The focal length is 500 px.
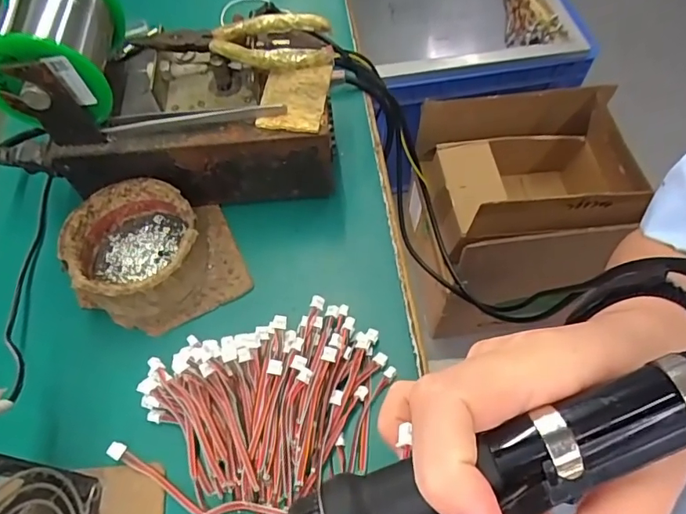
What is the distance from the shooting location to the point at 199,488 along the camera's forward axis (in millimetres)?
279

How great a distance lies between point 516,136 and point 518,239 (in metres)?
0.279

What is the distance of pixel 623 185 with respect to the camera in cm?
81.3

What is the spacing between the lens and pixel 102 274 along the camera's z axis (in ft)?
1.140

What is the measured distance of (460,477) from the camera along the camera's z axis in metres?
0.118

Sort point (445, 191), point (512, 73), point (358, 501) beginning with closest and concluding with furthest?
point (358, 501) < point (445, 191) < point (512, 73)

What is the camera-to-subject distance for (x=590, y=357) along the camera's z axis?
0.143 m

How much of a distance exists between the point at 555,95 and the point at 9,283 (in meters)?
0.929

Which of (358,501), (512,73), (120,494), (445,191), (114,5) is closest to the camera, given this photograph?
(358,501)

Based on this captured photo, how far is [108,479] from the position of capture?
28.3cm

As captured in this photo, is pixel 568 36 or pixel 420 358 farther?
pixel 568 36

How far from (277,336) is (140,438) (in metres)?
0.098

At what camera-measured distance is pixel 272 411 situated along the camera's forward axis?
28.4 centimetres

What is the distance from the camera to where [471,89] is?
101.8cm

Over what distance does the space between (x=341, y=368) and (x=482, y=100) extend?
30.38 inches

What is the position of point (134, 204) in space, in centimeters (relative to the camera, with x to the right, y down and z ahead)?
(-14.8, -3.7, 35.7)

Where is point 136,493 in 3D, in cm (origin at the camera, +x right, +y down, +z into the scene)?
(-11.4, 13.1, 28.0)

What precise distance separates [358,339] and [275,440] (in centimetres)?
7.6

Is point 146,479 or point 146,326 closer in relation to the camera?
point 146,479

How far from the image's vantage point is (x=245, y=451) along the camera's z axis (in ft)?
0.894

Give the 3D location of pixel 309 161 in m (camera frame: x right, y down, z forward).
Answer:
(-0.023, -0.065, 0.342)

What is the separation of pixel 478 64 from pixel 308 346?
0.859 metres

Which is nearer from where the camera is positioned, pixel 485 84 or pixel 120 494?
pixel 120 494
